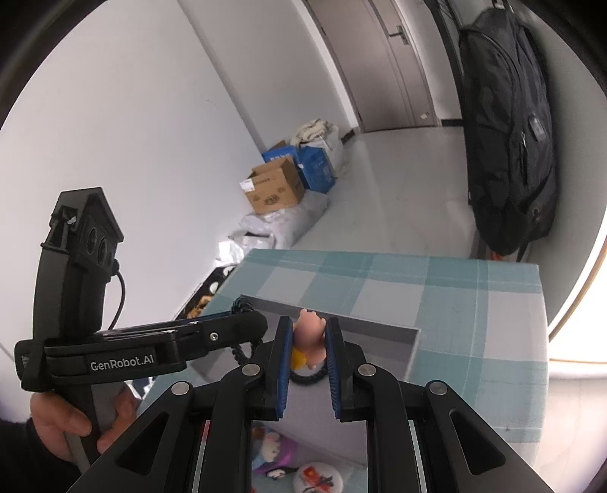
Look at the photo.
Does the box @ <272, 187> surpass 20 cm in width? Format: JSON -> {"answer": true}
